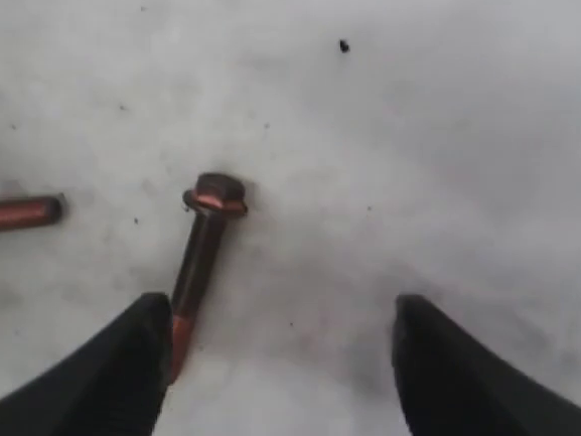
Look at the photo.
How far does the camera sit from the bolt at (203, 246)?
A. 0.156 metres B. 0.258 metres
A
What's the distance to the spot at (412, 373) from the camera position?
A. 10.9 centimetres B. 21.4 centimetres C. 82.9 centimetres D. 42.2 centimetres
A
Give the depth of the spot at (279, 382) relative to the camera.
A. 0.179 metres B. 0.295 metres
A
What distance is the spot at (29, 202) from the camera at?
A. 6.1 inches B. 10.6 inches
A
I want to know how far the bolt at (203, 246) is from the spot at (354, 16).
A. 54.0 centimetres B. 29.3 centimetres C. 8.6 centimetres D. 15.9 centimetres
C
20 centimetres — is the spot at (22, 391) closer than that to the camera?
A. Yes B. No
A
